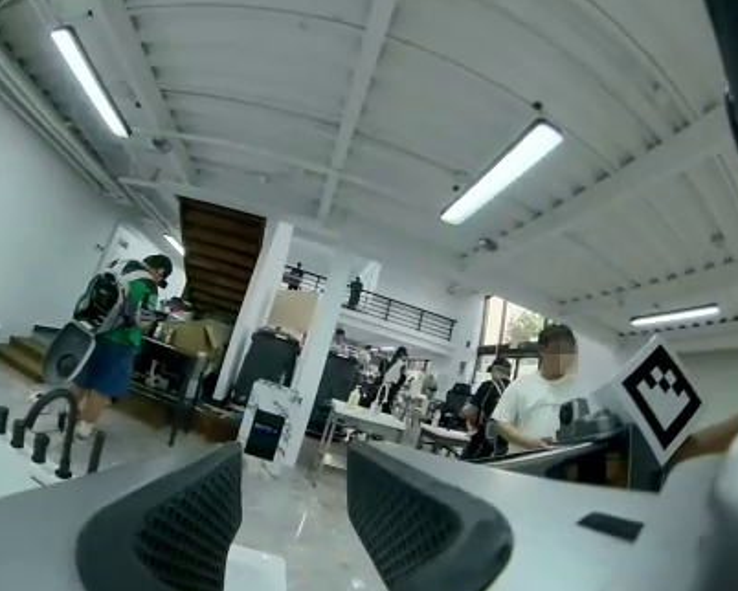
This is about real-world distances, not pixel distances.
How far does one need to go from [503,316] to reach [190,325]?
594.7 centimetres

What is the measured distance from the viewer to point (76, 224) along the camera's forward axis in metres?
2.405

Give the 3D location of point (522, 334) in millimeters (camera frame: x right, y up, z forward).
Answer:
(3341, -808, 5888)

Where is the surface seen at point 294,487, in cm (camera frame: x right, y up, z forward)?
(-57.5, -169.7, 204.9)

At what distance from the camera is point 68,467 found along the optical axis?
389mm

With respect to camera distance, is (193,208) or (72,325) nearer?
(72,325)

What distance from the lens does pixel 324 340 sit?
2.905 metres

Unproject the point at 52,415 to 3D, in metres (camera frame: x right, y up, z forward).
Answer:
(-2.380, -0.945, 1.122)

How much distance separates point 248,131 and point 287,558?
3.255 m

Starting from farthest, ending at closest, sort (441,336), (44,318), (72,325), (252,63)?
(441,336)
(44,318)
(252,63)
(72,325)

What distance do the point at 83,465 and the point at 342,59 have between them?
3.094 meters

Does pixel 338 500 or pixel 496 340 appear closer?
pixel 338 500

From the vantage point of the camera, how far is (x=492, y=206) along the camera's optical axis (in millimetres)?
2601

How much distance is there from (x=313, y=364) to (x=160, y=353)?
1.620 m

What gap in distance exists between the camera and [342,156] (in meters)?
2.123

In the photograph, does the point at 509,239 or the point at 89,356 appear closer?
the point at 89,356

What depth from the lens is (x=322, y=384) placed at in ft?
9.864

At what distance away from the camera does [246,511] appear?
1.430m

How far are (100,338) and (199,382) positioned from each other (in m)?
1.252

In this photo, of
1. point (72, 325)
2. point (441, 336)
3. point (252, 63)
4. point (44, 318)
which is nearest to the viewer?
point (72, 325)

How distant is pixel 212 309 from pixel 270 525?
3.878 m

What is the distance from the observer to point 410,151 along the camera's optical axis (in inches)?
85.81

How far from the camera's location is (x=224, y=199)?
291.4 cm
